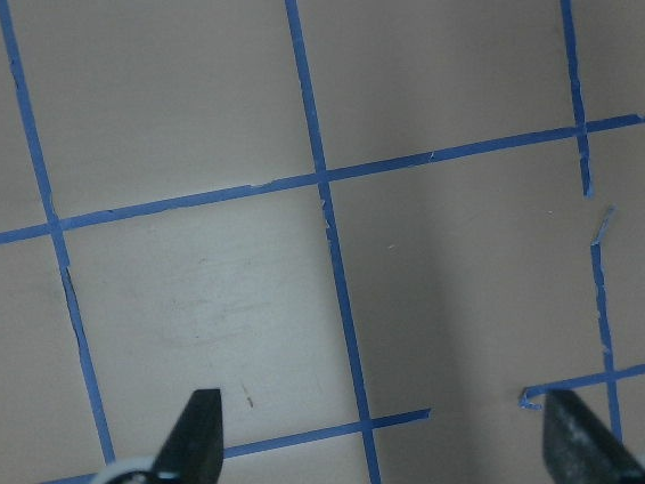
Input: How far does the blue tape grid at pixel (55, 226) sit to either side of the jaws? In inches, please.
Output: 10 in to the left
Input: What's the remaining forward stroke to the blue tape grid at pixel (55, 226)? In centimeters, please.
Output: 31 cm
